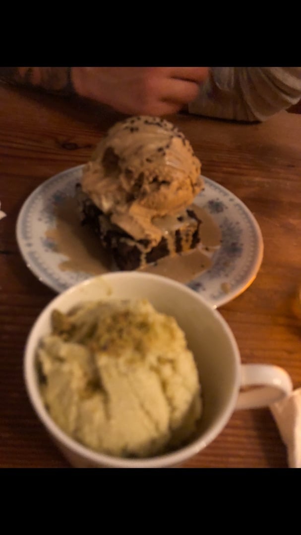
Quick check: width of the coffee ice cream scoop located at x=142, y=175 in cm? 7.3
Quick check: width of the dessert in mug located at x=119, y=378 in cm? 6.8
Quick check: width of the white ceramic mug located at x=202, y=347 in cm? 8.4
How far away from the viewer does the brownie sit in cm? 38.8
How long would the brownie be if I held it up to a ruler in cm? 7.3
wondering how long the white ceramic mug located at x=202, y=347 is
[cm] 12.1
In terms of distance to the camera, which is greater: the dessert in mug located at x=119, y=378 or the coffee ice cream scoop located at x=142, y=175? coffee ice cream scoop
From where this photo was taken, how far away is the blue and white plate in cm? 37.7
